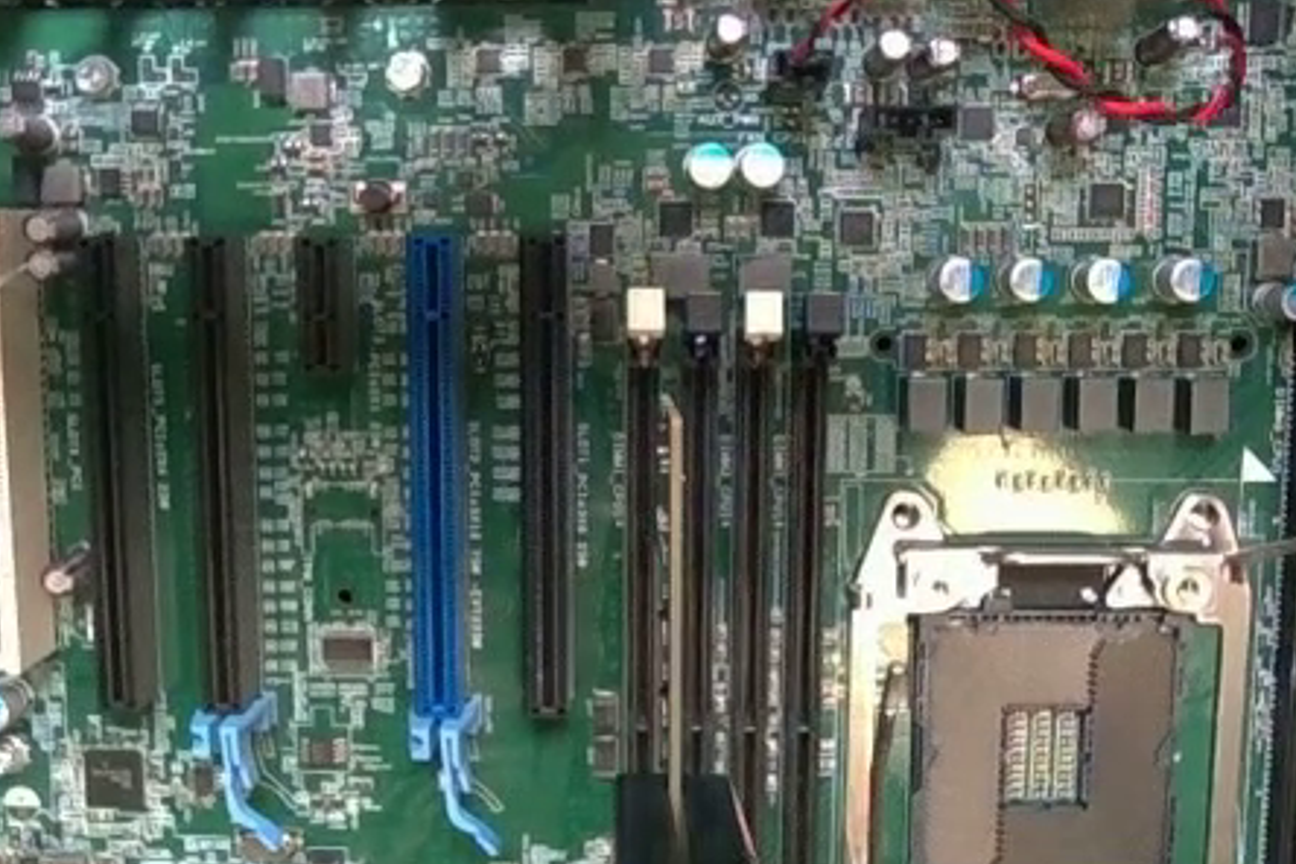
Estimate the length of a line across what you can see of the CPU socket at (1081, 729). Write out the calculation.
Actual span ≈ 7.8 cm
Edge pixels: (847, 722), (1247, 734)
Span in the image = √((1247 − 847)² + (734 − 722)²) = 400 px
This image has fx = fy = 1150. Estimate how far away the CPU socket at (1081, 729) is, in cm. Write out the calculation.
Depth = focal length × actual span ÷ span in the image = 1150 × 7.8 ÷ 400 = 22.4 cm
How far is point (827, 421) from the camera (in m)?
0.218
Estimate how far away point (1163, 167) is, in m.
0.211
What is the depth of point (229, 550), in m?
0.214
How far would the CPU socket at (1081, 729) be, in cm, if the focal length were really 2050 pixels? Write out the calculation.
Depth = focal length × actual span ÷ span in the image = 2050 × 7.8 ÷ 400 = 40.0 cm
